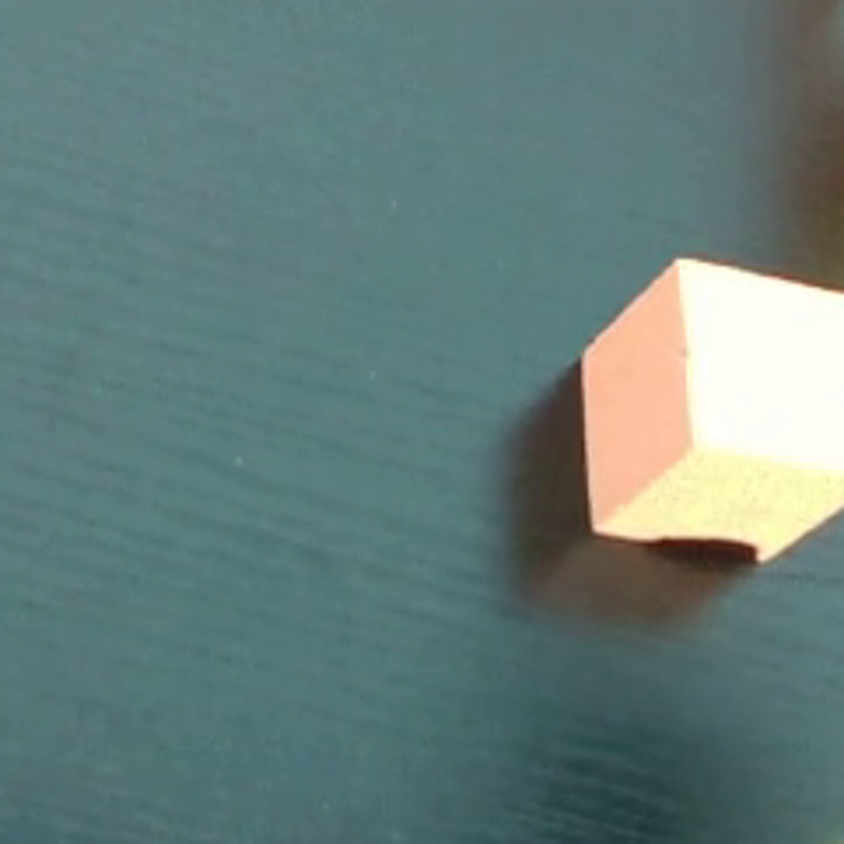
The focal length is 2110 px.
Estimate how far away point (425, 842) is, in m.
0.336
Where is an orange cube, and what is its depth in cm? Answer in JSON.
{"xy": [726, 386], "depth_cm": 34.8}
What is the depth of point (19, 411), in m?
0.331
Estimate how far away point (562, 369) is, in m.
0.383
